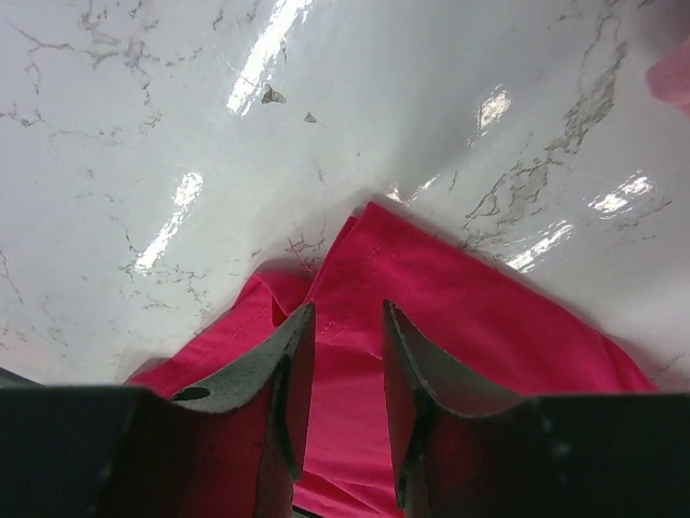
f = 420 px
**Question:** Checking: how far is pixel (173,213) from my camera right now (cm)?
**Answer:** 18.6cm.

**Question:** How far into the scene is pixel (542,112), counting from the camera (cm)?
**Answer:** 13.3cm.

**Question:** the camera and pixel (554,31) more than 4.9cm apart? Answer yes or no.
**Answer:** Yes.

**Question:** Which is further off, pixel (165,172) or pixel (633,57)?
**Answer:** Pixel (165,172).

